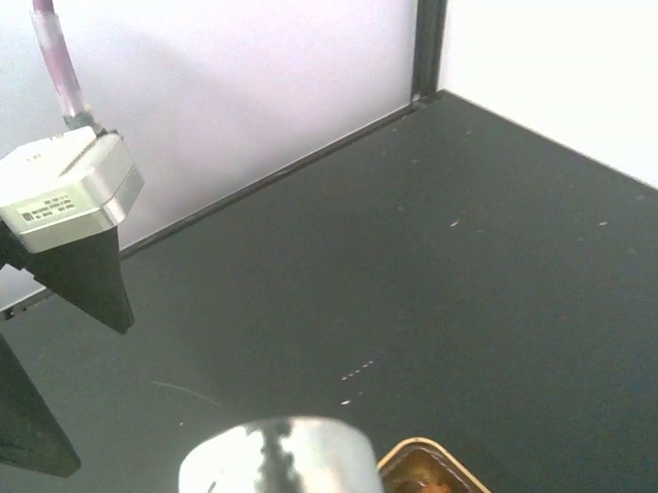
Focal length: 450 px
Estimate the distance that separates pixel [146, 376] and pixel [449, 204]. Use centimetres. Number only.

35.4

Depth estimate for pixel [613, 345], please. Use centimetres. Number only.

37.4

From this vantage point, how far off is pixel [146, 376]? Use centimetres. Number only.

37.6

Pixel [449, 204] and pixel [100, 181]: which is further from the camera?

pixel [449, 204]

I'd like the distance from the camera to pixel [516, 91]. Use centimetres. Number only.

59.5

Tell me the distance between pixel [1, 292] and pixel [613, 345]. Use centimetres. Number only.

60.4

